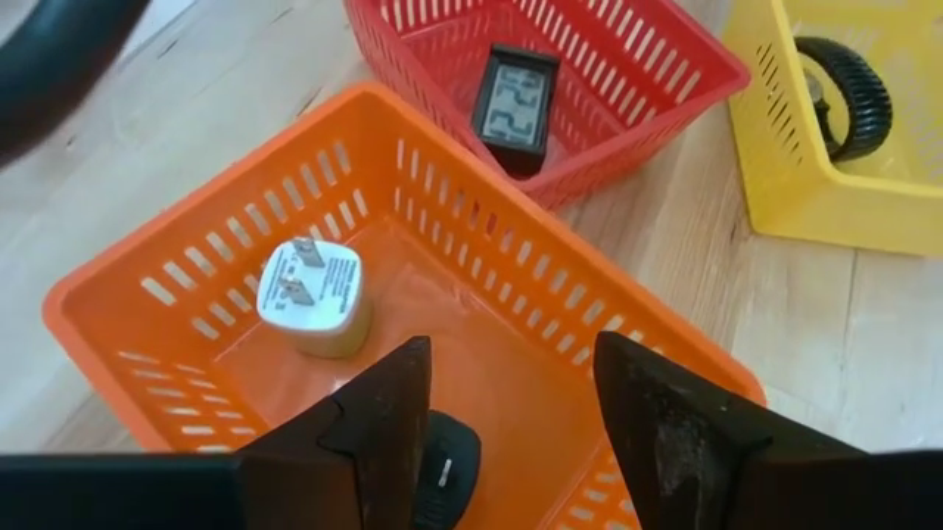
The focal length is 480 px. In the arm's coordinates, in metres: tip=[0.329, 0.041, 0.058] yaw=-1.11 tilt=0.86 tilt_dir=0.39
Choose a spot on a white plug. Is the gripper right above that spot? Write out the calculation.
White plug: at (314, 295)
Going straight down, the gripper lands at: (489, 417)
Gap right in the image ≈ -0.058 m
Gap up in the image ≈ 0.029 m
Image right, in the arm's axes = (cos(yaw), sin(yaw)) = (cos(-1.11), sin(-1.11)) = (0.445, -0.896)
Image up, in the arm's axes = (-sin(yaw), cos(yaw)) = (0.896, 0.445)
Move = gap right · image right + gap up · image up = -0.058 · (0.445, -0.896) + 0.029 · (0.896, 0.445) = (0.000, 0.065) m
Goal = tip + move = (0.329, 0.041) + (0.000, 0.065) = (0.329, 0.106) m
Distance to move = √(0.000² + 0.065²) = 0.065 m
Lined up (within 0.02 m)? 0.065 ≥ 0.02, so no
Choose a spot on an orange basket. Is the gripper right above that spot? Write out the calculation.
Orange basket: at (176, 280)
Going straight down, the gripper lands at: (489, 417)
Gap right in the image ≈ -0.097 m
Gap up in the image ≈ 0.029 m
Image right, in the arm's axes = (cos(yaw), sin(yaw)) = (cos(-1.11), sin(-1.11)) = (0.445, -0.896)
Image up, in the arm's axes = (-sin(yaw), cos(yaw)) = (0.896, 0.445)
Move = gap right · image right + gap up · image up = -0.097 · (0.445, -0.896) + 0.029 · (0.896, 0.445) = (-0.017, 0.100) m
Goal = tip + move = (0.329, 0.041) + (-0.017, 0.100) = (0.312, 0.141) m
Distance to move = √((-0.017)² + 0.100²) = 0.101 m
Lined up (within 0.02 m)? 0.101 ≥ 0.02, so no
